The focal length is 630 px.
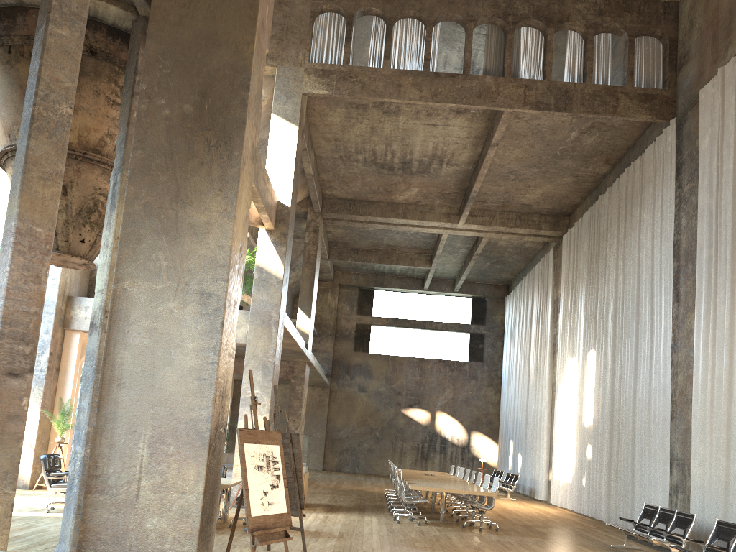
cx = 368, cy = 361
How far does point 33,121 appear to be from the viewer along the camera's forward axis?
540 centimetres

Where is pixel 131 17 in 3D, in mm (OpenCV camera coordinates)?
(-2861, -4154, 7632)

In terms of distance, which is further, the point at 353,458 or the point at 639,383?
the point at 353,458

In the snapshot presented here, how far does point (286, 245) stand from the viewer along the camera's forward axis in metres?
13.1

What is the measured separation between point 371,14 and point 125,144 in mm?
8945

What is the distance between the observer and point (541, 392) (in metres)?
21.7

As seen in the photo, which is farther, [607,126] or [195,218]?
[607,126]

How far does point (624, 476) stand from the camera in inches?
558

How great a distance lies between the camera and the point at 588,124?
49.1ft

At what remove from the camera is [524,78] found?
13557 mm

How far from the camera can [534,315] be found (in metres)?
23.7

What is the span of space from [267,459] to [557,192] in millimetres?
15637

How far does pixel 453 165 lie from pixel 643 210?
5518 mm

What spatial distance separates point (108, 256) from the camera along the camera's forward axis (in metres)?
7.15

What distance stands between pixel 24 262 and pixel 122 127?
2872 millimetres

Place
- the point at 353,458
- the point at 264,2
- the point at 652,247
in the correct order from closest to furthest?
the point at 264,2
the point at 652,247
the point at 353,458

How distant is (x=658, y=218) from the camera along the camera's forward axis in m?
13.5

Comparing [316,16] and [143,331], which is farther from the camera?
[316,16]

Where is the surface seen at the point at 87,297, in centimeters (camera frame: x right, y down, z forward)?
(-643, -147, 1448)

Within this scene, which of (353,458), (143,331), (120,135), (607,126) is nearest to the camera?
(143,331)

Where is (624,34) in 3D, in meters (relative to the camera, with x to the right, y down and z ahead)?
(5.59, -7.13, 13.75)

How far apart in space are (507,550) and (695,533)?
12.1 feet

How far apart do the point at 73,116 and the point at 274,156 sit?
5740 mm
